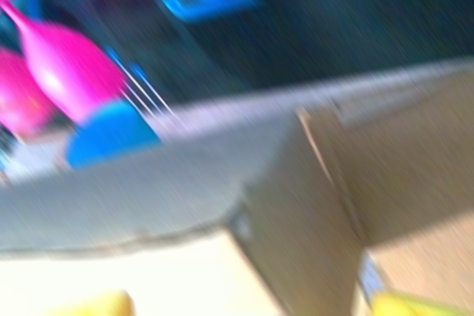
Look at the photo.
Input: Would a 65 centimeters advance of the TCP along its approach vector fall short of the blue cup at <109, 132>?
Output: no
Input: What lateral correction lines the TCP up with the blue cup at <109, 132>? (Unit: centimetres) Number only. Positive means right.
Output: -13.5
